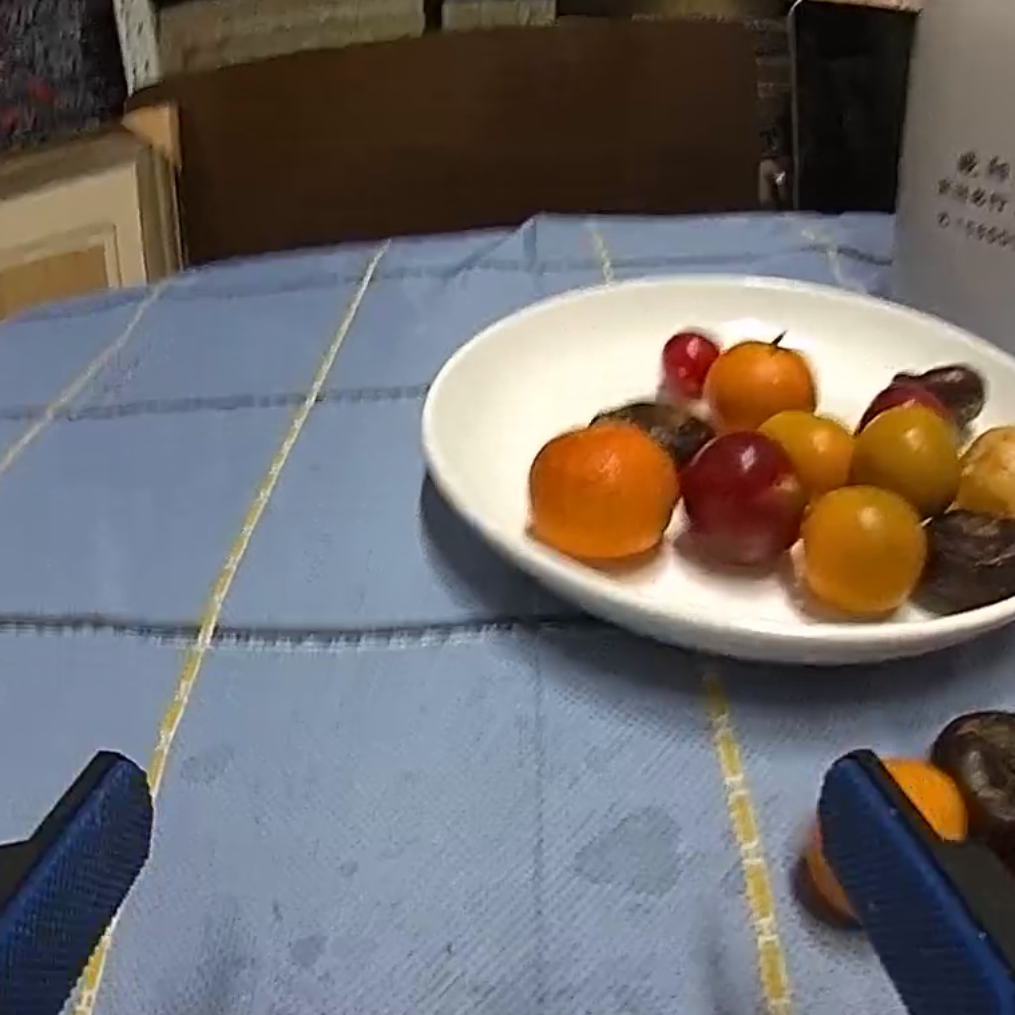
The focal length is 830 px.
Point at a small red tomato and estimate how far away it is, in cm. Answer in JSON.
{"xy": [692, 355], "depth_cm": 33.6}
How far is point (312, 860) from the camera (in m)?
0.19
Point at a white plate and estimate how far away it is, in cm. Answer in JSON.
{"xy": [573, 355], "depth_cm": 36.4}
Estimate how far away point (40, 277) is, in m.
1.05
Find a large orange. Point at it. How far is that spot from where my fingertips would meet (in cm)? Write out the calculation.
Where the fingertips would meet: at (481, 748), depth ≈ 13.1 cm
Large orange: at (602, 482), depth ≈ 23.9 cm
Forward = object depth − fingertip depth = 23.9 − 13.1 = 10.8 cm
Right of the fingertips ≈ 3.5 cm
Down from the fingertips ≈ -5.0 cm
Straight-line distance = √(forward² + right² + down²) = √(10.8² + 3.5² + (-5.0)²) = 12.4 cm
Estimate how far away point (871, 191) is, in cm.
103.3
